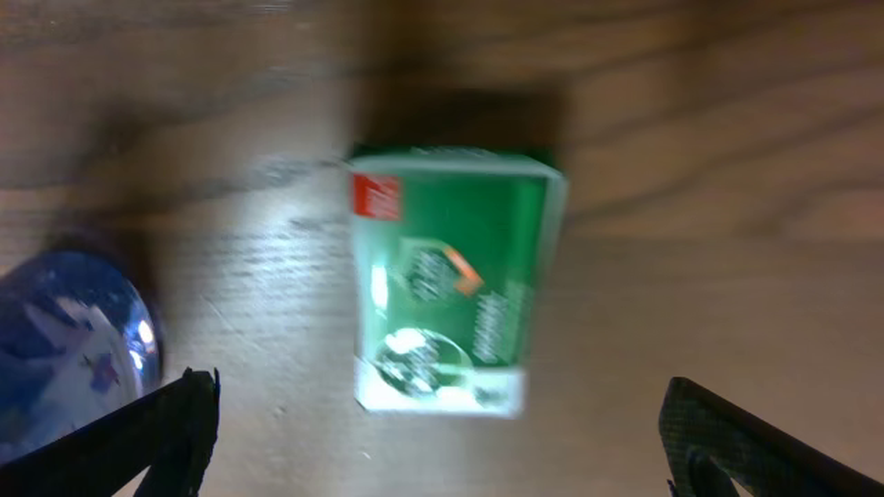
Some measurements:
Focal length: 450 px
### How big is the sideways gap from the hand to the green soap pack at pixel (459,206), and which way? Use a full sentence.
Relative to the jaws, the side-to-side position of the green soap pack is 0.2in right.

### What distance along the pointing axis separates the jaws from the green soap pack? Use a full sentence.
The forward offset of the green soap pack from the gripper's fingertips along the gripper's pointing direction is 1.4in.

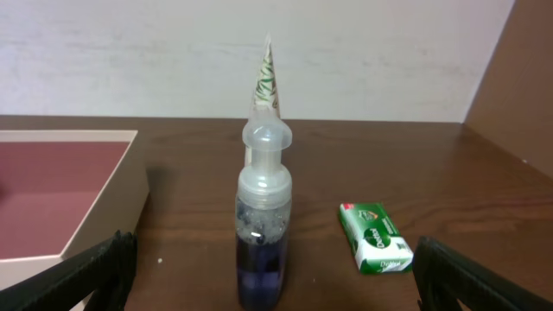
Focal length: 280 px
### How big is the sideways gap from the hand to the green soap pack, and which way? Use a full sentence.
Relative to the jaws, the side-to-side position of the green soap pack is 4.3in right.

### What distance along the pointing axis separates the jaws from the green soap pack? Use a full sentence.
The forward offset of the green soap pack from the gripper's fingertips along the gripper's pointing direction is 5.6in.

